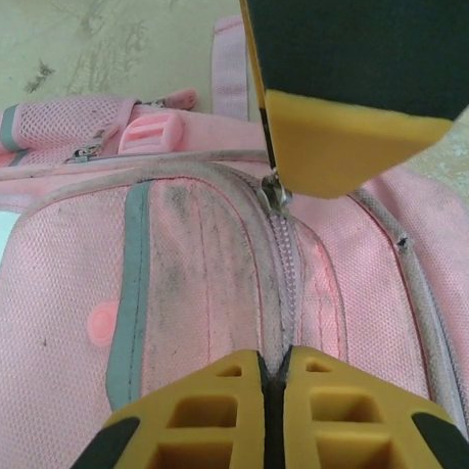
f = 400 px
Prompt: What's the left-right and up-down distance between where the gripper is pointing and the zipper at (287,275)? (in cm)
Response: 0.4 cm to the right; 1.6 cm up

Prompt: how far away is the zipper at (287,275) from the camera in this shot
(in cm)
Response: 9.9 cm

